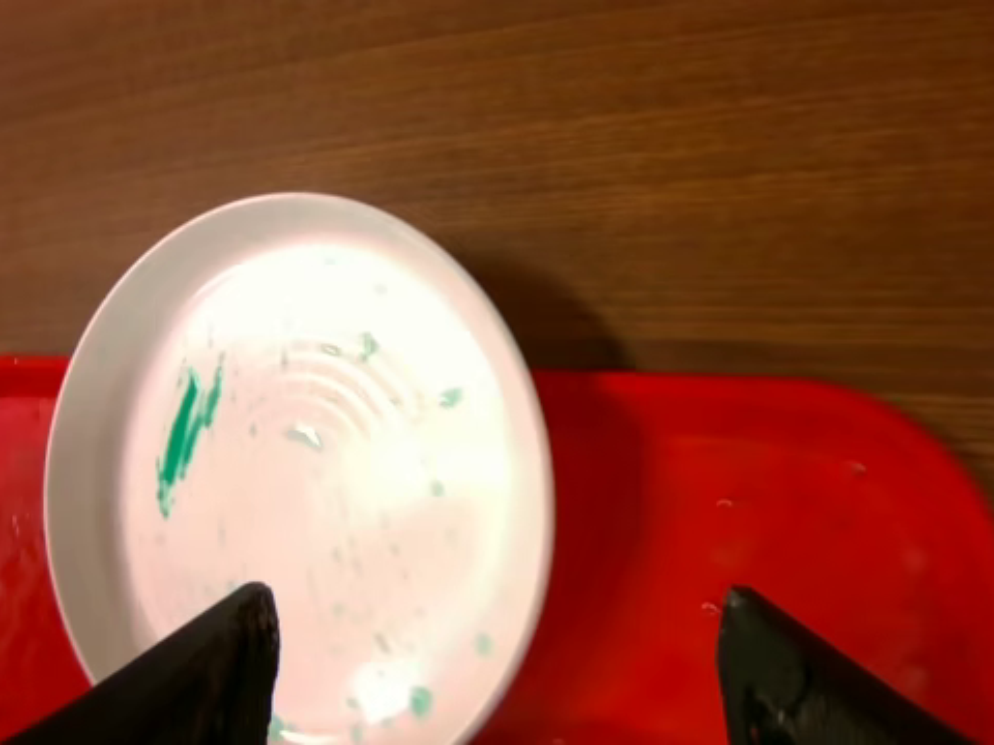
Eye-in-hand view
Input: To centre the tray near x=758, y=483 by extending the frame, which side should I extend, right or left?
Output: right
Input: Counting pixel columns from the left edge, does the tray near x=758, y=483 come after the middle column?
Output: yes
